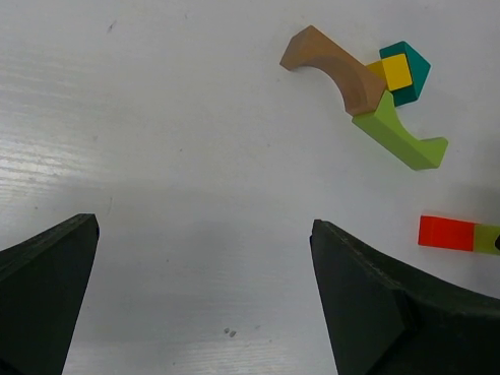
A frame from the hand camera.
Input: Sliding the teal block at [419, 66] toward the tan arch? Push it right or left, as the camera sees it?
Output: left
Input: A curtain drawn sideways across the camera's view hides the tan arch sooner than the yellow cube at [392, 67]. Was it drawn from the right or left?
Output: left
Input: If a printed copy of the photo were rotated by 180 degrees twice, where would the green curved block at [419, 153] be, right or left?
Output: right
